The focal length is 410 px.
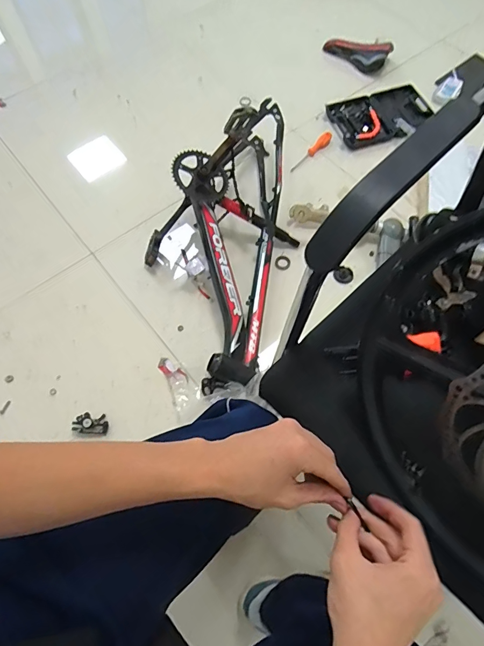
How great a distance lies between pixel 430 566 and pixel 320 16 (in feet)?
7.297

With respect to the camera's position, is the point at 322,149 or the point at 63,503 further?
the point at 322,149

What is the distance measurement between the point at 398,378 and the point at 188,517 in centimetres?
34.2

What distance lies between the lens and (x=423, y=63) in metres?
1.542

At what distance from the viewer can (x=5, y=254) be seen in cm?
120.3

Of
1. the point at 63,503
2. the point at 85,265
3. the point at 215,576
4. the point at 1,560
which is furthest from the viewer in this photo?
the point at 85,265

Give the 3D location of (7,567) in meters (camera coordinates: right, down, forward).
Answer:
(-0.217, 0.226, 0.377)

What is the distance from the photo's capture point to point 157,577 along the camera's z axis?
40.9 centimetres

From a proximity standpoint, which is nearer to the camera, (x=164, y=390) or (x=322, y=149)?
(x=164, y=390)

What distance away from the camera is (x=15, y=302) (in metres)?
1.127

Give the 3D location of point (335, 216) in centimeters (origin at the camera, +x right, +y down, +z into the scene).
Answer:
(10.6, -12.0, 45.8)

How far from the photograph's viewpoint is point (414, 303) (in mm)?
626

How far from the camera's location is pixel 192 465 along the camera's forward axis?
0.351 metres

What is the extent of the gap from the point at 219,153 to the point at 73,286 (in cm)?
55.3

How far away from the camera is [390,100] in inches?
55.85

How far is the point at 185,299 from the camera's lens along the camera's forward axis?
1.137m

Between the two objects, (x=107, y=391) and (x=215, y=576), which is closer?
(x=215, y=576)

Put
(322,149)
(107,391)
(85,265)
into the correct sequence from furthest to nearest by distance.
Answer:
(322,149)
(85,265)
(107,391)

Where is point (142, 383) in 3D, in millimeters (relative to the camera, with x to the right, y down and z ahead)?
(-251, 152, 1033)

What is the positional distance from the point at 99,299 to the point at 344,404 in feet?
2.643

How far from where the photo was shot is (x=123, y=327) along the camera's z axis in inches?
43.77

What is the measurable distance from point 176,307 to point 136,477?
32.11 inches

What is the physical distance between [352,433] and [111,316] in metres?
0.781
